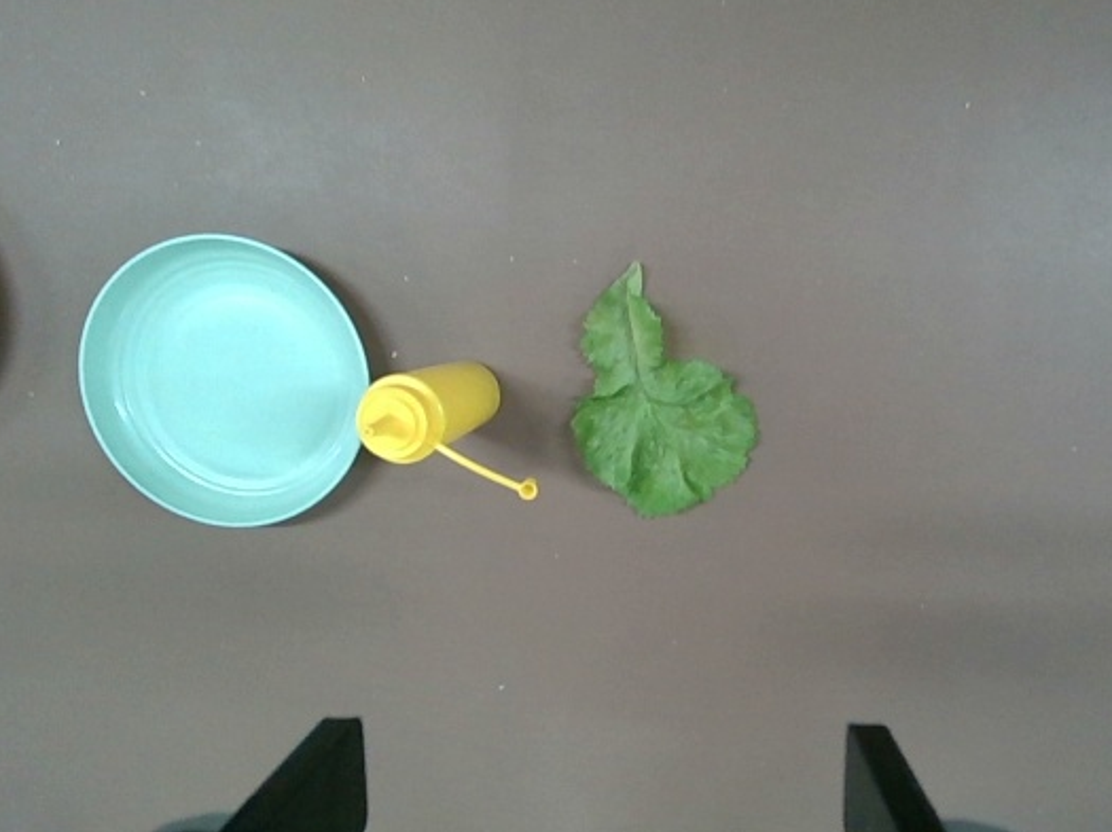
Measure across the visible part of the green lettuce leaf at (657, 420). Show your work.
Real size: about 14.5 cm
Edge pixels: (583, 329), (715, 492)
Size in pixels = sqrt((715 - 583)^2 + (492 - 329)^2) = 210 px
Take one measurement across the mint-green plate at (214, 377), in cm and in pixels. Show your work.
Real size: about 19.8 cm
Edge pixels: (200, 521), (244, 238)
Size in pixels = sqrt((244 - 200)^2 + (521 - 238)^2) = 286 px
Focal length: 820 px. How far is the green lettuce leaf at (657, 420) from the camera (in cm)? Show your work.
Distance from the camera = focal length * real size / size in pixels = 820 * 14.5 / 210 = 56.6 cm
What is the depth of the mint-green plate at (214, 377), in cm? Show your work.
Distance from the camera = focal length * real size / size in pixels = 820 * 19.8 / 286 = 56.8 cm
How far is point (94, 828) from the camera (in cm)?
64.0
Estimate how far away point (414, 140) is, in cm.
54.4
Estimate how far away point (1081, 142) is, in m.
0.54
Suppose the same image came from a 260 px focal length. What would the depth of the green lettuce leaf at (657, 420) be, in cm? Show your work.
Distance from the camera = focal length * real size / size in pixels = 260 * 14.5 / 210 = 18.0 cm
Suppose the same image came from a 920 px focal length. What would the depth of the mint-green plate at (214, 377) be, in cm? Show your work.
Distance from the camera = focal length * real size / size in pixels = 920 * 19.8 / 286 = 63.7 cm
